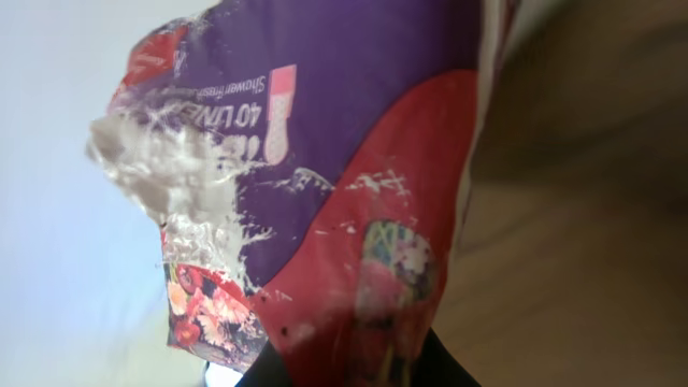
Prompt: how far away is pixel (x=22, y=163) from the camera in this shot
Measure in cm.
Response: 23.8

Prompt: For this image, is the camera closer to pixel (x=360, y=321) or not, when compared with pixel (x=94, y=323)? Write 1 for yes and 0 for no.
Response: 1

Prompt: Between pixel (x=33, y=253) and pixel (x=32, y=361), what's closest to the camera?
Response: pixel (x=33, y=253)

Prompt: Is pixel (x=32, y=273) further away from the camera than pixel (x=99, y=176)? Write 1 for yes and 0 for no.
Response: 1

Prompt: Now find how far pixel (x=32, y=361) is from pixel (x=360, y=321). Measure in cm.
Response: 55.8

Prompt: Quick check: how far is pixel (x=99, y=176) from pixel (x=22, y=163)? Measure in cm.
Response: 4.5

